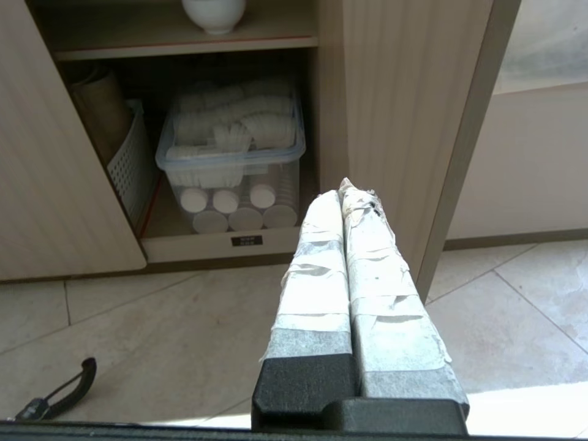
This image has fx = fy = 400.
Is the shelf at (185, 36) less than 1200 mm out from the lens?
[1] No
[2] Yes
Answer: 2
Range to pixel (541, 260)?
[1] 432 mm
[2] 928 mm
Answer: 2
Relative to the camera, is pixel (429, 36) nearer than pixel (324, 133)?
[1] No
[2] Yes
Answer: 2
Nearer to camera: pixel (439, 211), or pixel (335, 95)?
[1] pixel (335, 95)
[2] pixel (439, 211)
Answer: 2
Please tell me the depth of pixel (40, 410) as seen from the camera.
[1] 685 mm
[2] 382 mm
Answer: 1
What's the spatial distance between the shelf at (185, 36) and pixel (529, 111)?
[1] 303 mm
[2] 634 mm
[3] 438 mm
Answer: 2
